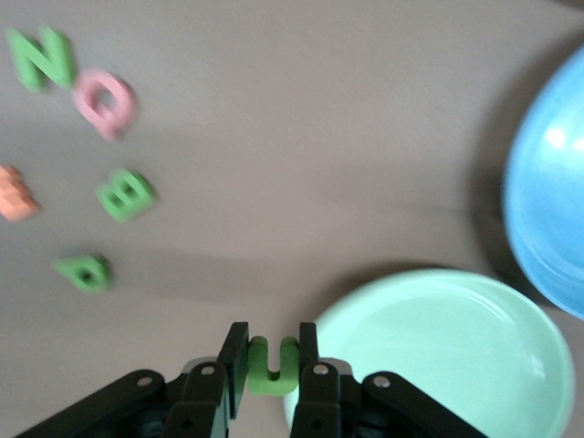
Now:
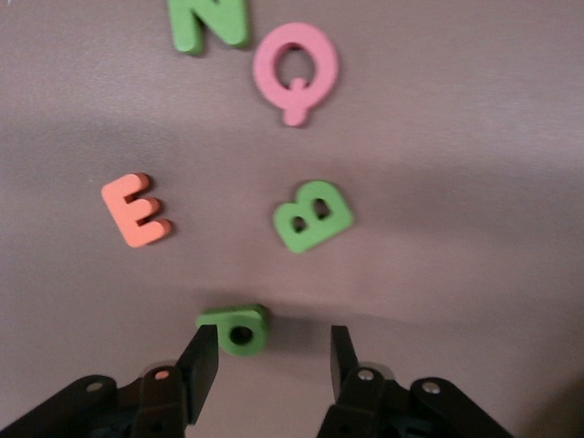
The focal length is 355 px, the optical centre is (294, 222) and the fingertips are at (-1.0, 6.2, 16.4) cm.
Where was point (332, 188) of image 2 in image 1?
[134, 177]
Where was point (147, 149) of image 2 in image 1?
[12, 150]
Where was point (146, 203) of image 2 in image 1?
[15, 188]
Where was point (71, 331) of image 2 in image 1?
out of view
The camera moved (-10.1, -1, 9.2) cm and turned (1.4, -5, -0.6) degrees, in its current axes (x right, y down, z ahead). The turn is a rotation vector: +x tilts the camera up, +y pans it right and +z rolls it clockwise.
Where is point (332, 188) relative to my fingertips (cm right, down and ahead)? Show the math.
Same point in image 1: (134, 177)
Lens distortion: small
With the camera's turn undone = (134, 177) rotated by (-1.4, 5, 0.6) degrees = (171, 186)
Shift in x = 171 - 332 = -161 px
Pixels from centre = 171 - 294 = -123 px
Depth = (focal length * move right - pixels from centre * move ahead) / shift = (355 * (-10.1) - (-123) * 9.2) / (-161) = (-3585.5 - (-1131.6)) / (-161) = -2453.9 / (-161) = 15.2 cm
Right of the camera = (x - centre x) * depth / focal length = (332 - 294) * 15.2 / 355 = 1.6 cm
Down from the camera = (y - centre y) * depth / focal length = (188 - 222) * 15.2 / 355 = -1.5 cm
From the fingertips = (right, down, depth) - fingertips = (1.6, -1.5, 15.2) - (-1.0, 6.2, 16.4) = (2.6, -7.7, -1.2) cm
Is that point where the fingertips would close? no
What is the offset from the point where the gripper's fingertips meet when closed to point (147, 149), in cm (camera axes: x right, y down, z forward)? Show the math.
Same point in image 1: (12, 150)
Lens distortion: small
With the camera's turn undone = (12, 150) rotated by (-1.4, 5, 0.6) degrees = (61, 161)
Shift in x = 61 - 147 = -86 px
Pixels from centre = 61 - 294 = -233 px
Depth = (focal length * move right - pixels from centre * move ahead) / shift = (355 * (-10.1) - (-233) * 9.2) / (-86) = (-3585.5 - (-2143.6)) / (-86) = -1441.9 / (-86) = 16.8 cm
Right of the camera = (x - centre x) * depth / focal length = (147 - 294) * 16.8 / 355 = -7.0 cm
Down from the camera = (y - centre y) * depth / focal length = (149 - 222) * 16.8 / 355 = -3.5 cm
From the fingertips = (right, down, depth) - fingertips = (-7.0, -3.5, 16.8) - (-1.0, 6.2, 16.4) = (-6.0, -9.7, 0.4) cm
Is that point where the fingertips would close? no
